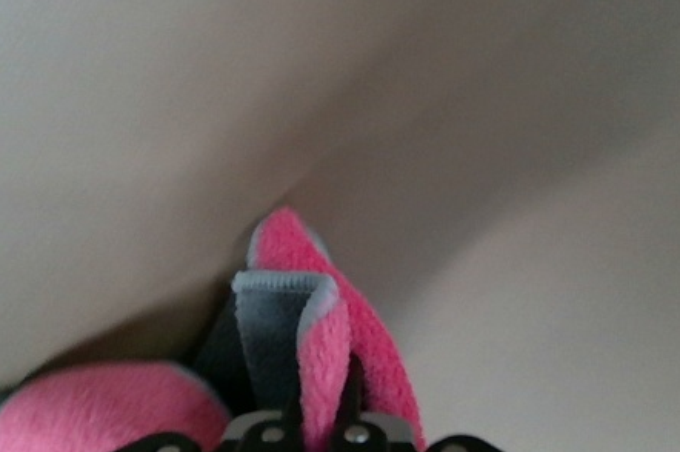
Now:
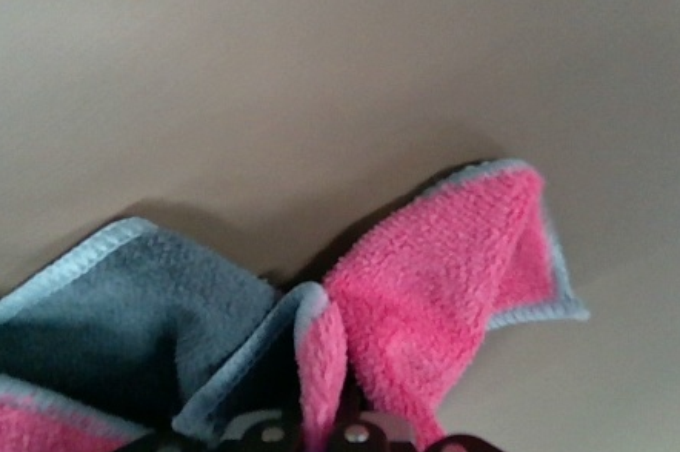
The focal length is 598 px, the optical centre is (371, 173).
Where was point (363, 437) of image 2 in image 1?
on the gripper
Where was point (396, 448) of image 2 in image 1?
on the gripper
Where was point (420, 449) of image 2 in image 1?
on the gripper
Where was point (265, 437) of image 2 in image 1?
on the gripper
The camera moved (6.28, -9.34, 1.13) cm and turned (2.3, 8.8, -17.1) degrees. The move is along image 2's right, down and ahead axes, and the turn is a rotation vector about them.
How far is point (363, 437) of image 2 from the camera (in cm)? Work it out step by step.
In image 1: it moves with the camera, so can't triangulate
Depth: about 11.5 cm
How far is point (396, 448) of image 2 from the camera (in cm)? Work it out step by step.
In image 1: it moves with the camera, so can't triangulate
Depth: about 12.2 cm
